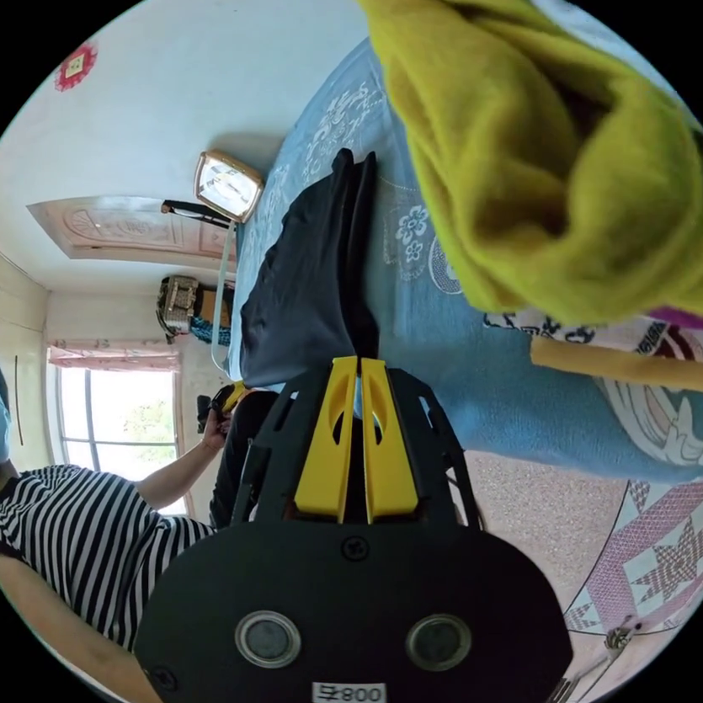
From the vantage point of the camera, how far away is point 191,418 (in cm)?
314.7

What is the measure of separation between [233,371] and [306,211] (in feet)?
3.254

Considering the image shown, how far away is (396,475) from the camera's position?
0.065 m

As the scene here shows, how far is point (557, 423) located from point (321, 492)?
132 millimetres

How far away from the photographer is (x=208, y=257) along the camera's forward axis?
233.0 centimetres

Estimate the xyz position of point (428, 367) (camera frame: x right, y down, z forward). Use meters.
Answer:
(0.062, 0.012, 0.183)

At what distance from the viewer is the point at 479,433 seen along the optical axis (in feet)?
0.481

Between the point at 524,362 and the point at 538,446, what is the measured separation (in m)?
0.053

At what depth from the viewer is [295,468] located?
0.215 feet

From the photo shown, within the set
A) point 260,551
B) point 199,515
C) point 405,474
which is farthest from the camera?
point 199,515

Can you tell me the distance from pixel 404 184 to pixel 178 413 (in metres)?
4.109

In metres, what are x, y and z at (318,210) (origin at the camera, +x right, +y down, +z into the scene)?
(-0.060, -0.255, 0.384)

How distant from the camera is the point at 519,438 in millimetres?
121

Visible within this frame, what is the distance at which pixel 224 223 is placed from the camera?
154.2 cm

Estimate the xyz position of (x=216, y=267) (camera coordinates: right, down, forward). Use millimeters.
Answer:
(-1567, -996, 2422)

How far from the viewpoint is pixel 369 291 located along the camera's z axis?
0.262 meters

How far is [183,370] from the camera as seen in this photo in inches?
122.40

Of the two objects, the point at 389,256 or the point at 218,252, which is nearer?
the point at 389,256

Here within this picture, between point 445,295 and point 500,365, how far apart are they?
0.235ft

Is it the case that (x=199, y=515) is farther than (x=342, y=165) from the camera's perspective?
Yes

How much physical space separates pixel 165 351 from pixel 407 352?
12.885 feet

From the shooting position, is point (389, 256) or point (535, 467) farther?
point (535, 467)

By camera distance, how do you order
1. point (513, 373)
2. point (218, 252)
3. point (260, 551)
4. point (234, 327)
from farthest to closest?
point (218, 252) > point (234, 327) > point (513, 373) > point (260, 551)
